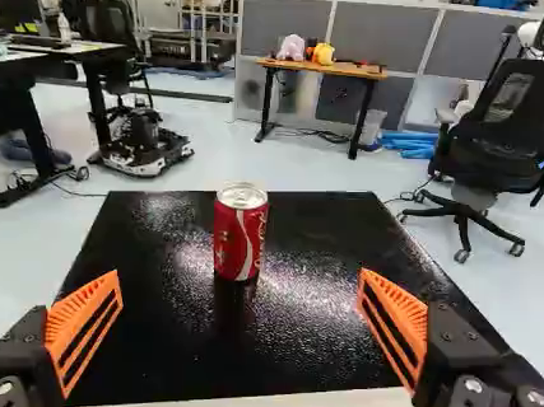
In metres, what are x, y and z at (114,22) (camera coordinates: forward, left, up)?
(2.118, 1.146, 1.319)

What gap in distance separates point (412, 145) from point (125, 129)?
2555mm

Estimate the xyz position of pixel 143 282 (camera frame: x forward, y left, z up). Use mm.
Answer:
(328, 146, -91)

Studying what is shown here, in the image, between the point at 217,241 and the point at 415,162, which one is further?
the point at 415,162

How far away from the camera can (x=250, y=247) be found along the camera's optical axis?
1.056 ft

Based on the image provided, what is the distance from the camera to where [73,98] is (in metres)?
3.560

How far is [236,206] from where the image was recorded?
11.64 inches

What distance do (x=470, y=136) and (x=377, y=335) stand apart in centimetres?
186.3

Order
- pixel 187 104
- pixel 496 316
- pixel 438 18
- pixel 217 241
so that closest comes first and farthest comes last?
pixel 217 241 < pixel 496 316 < pixel 438 18 < pixel 187 104

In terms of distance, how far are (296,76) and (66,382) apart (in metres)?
3.205

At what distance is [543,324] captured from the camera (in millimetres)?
1452

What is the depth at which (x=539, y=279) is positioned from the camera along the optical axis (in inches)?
67.80

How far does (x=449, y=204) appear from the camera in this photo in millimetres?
1978

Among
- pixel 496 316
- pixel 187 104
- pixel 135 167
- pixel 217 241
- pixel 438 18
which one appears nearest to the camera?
pixel 217 241

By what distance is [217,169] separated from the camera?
234.6 centimetres

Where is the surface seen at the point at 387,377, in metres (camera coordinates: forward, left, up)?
(0.283, -0.104, -0.158)

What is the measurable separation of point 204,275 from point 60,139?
2.891 meters

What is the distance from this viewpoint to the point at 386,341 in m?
0.153

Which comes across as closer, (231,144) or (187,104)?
(231,144)

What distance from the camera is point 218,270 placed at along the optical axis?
0.347 m

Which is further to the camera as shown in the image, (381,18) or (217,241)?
(381,18)

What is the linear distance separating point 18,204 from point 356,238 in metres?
2.043

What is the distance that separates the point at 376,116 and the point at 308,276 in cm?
285.3
